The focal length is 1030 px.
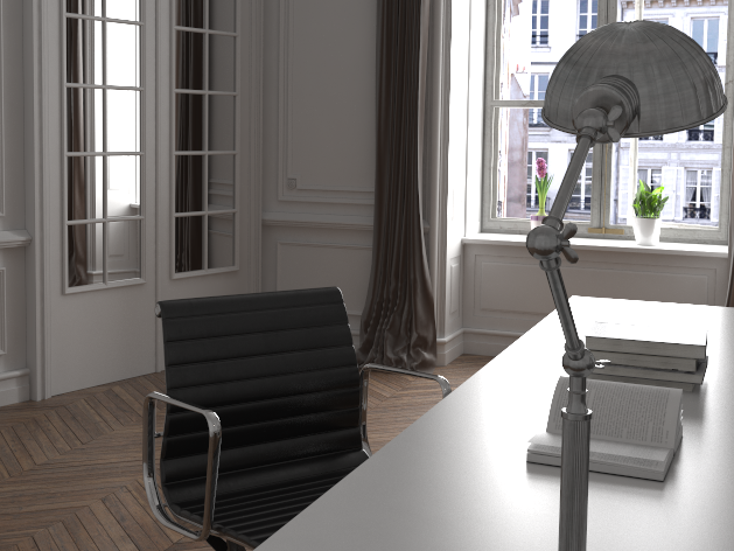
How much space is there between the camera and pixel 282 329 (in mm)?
2415

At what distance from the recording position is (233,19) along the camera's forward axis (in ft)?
18.9

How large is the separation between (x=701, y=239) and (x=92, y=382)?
3452mm

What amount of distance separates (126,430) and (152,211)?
1.36 m

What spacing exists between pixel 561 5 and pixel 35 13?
532 centimetres

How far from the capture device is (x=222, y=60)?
5.71m

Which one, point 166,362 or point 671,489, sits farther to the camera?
point 166,362

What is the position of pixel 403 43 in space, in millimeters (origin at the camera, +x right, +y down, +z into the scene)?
(200, -1280, 5638)

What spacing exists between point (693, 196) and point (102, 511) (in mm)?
6432

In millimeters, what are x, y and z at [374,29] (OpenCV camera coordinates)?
(39, -1389, 5765)

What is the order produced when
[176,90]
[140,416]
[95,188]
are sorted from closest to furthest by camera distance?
1. [140,416]
2. [95,188]
3. [176,90]

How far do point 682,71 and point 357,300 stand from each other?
191 inches

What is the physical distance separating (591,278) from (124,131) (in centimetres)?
269

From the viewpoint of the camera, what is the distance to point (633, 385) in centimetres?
192

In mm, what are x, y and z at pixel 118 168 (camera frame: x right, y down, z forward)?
(-1264, -543, 5204)

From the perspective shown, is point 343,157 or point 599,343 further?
point 343,157

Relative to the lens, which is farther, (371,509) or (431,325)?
(431,325)

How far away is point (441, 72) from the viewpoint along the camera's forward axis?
563 centimetres

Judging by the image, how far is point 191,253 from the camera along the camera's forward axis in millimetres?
5679

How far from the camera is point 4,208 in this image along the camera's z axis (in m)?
4.74

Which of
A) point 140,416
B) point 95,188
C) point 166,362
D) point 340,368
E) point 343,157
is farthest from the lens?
point 343,157

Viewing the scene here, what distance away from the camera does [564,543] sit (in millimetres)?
1151

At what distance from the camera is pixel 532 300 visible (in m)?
5.99
